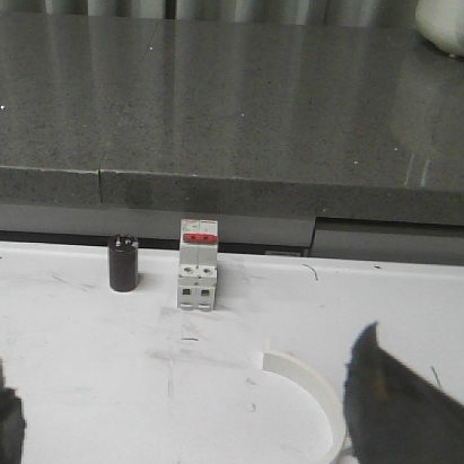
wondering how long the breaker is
8cm
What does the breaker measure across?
3cm
